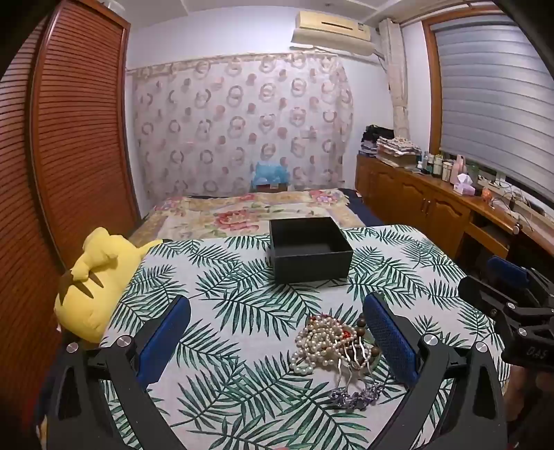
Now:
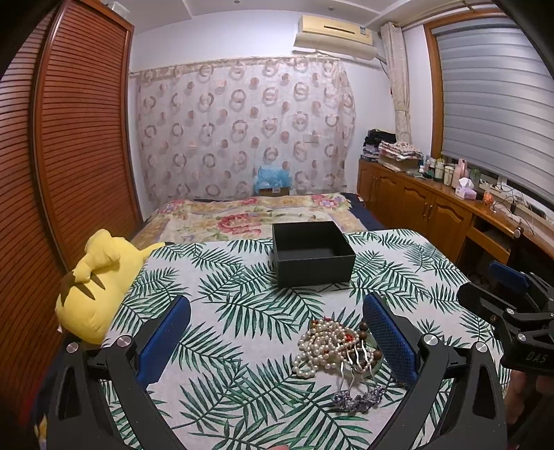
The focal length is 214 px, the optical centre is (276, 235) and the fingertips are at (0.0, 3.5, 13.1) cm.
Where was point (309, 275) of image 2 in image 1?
[306, 271]
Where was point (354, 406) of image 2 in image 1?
[351, 403]
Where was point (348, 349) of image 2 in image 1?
[346, 345]
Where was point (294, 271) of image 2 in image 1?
[291, 267]
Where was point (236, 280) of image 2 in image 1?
[233, 277]
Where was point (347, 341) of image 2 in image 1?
[345, 338]
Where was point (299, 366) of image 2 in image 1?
[296, 363]
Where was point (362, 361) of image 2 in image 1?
[359, 358]
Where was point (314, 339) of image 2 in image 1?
[311, 336]
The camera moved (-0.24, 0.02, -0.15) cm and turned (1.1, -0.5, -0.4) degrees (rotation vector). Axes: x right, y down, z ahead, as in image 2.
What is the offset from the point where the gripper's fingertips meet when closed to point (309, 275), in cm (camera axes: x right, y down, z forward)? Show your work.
Match in image 1: (306, 271)
Lens distortion: small
Corrected for the turn = (306, 271) rotated by (-1.1, 0.5, 0.4) degrees = (308, 276)
Disparity in x = 308 - 309 = -1 px, too small to triangulate
Depth by eye ≈ 33.4 cm
Right of the camera = (x - centre x) × depth / focal length = (309 - 276) × 33.4 / 214 = 5.2 cm
Down from the camera = (y - centre y) × depth / focal length = (275 - 235) × 33.4 / 214 = 6.2 cm
Offset = (right, down, depth) - fingertips = (5.2, 6.2, 33.4) - (0.0, 3.5, 13.1) = (5.2, 2.7, 20.3) cm
If I closed now, would that point be between the fingertips? no
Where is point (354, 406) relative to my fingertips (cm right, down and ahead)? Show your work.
Match in image 1: (351, 403)
Lens distortion: too large to triangulate
Depth by eye ≈ 16.0 cm
Right of the camera ≈ 8.2 cm
Down from the camera ≈ 18.1 cm
Offset = (right, down, depth) - fingertips = (8.2, 18.1, 16.0) - (0.0, 3.5, 13.1) = (8.2, 14.6, 2.9) cm
If I closed now, would that point be between the fingertips? no
